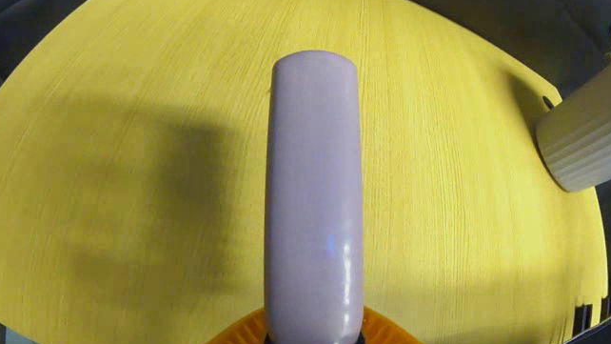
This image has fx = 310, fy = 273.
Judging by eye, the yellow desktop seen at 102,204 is 21.4 centimeters from the camera.
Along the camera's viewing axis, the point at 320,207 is 11.0 centimeters out.
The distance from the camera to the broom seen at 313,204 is 11.1 centimeters.
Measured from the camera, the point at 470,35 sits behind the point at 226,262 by 35.6 centimeters.
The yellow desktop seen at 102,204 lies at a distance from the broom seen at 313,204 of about 20.3 centimeters.
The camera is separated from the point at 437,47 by 49.0 centimeters.
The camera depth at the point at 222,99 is 29.6 centimeters.
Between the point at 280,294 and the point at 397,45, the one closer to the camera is the point at 280,294.
